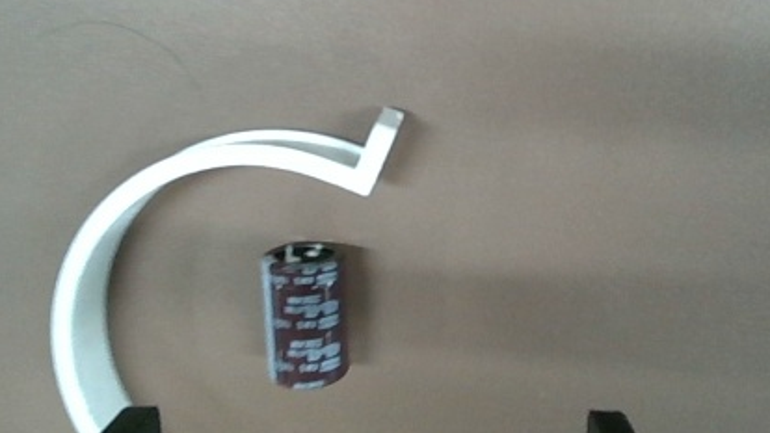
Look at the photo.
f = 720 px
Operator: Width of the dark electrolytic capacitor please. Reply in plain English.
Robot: About 26mm across.
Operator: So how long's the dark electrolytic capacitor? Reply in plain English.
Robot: Approximately 51mm.
